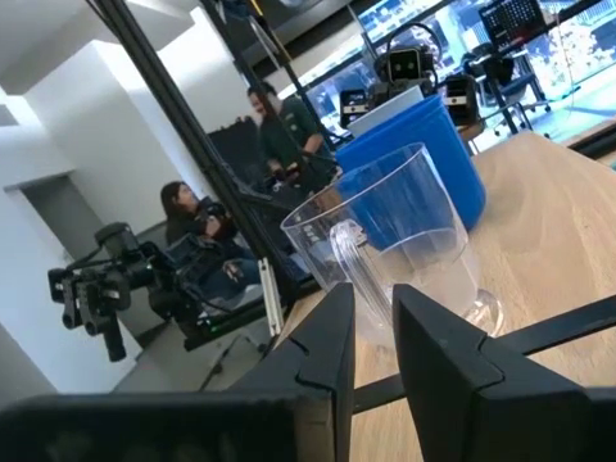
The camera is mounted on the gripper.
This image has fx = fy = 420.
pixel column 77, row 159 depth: 4.180 m
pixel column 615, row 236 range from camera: 0.181 m
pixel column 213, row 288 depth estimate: 0.950 m
